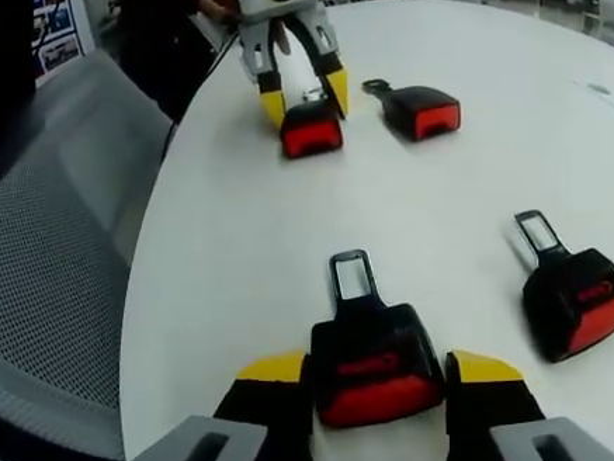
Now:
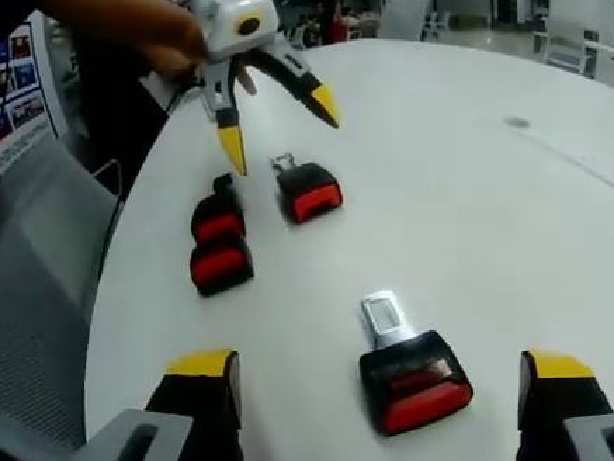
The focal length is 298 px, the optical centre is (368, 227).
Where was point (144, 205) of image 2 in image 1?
[206, 127]
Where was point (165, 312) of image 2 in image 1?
[253, 234]
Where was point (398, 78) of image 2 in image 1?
[473, 32]
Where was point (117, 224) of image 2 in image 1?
[171, 146]
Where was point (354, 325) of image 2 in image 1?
[512, 252]
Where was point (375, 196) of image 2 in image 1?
[494, 130]
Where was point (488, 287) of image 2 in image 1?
out of view
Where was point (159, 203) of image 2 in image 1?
[226, 123]
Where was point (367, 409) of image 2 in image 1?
[542, 343]
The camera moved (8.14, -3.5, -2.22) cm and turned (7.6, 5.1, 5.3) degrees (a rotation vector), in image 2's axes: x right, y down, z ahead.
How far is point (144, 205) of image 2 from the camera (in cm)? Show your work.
Match in image 1: (206, 127)
Lens distortion: too large to triangulate
Depth ≈ 35.7 cm
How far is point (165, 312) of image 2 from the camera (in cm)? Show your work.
Match in image 1: (253, 234)
Lens distortion: too large to triangulate
Depth ≈ 20.4 cm
